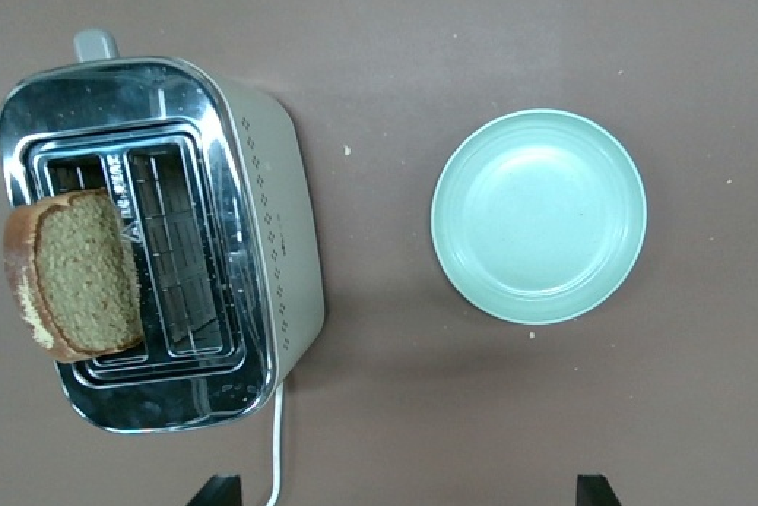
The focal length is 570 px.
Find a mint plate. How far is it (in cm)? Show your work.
Location: (538, 214)
Edges: (431, 217), (646, 217)
Apparent size = 646 − 431 = 215 px
True size ≈ 19.8 cm
Depth = focal length × true size ÷ apparent size = 570 × 19.8 ÷ 215 = 52.5 cm
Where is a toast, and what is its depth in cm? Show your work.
Location: (76, 275)
Edges: (55, 196), (90, 359)
Apparent size = √((90 − 55)² + (359 − 196)²) = 167 px
True size ≈ 10.2 cm
Depth = focal length × true size ÷ apparent size = 570 × 10.2 ÷ 167 = 34.8 cm
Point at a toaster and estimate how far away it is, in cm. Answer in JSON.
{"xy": [268, 250], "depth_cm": 38.8}
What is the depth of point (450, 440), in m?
0.59
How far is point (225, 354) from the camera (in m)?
0.38
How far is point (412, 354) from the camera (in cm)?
56.9
